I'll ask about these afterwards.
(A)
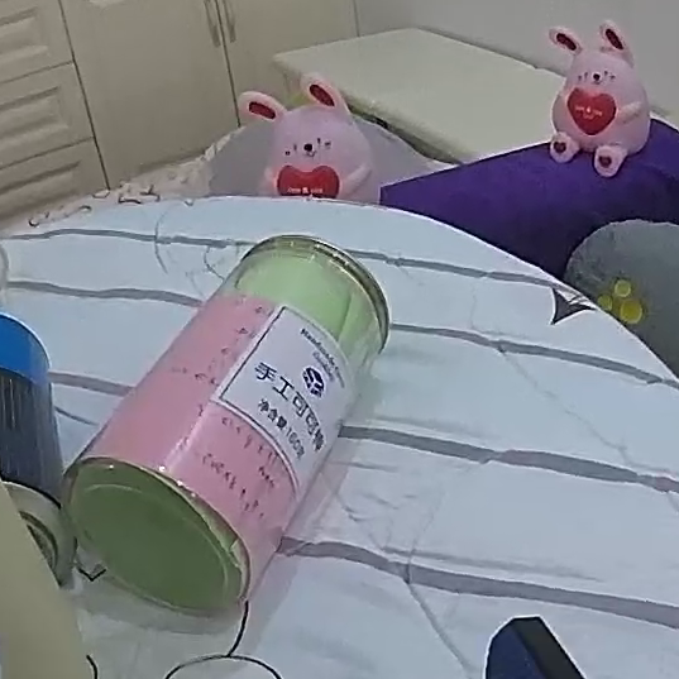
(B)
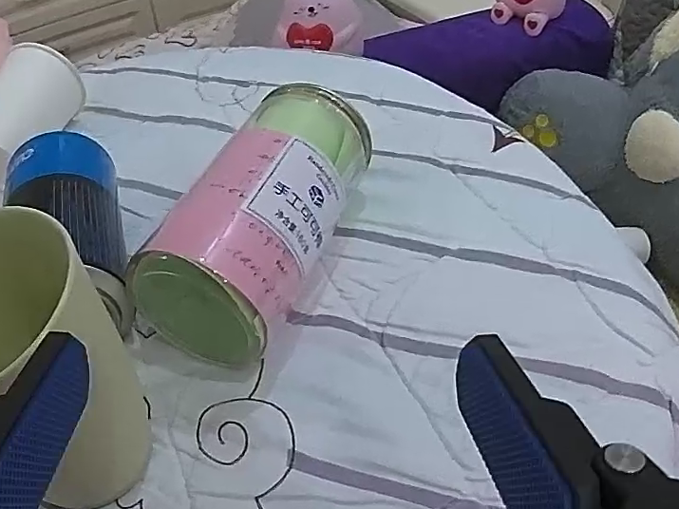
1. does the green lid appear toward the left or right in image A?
Left.
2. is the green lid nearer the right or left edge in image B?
Left.
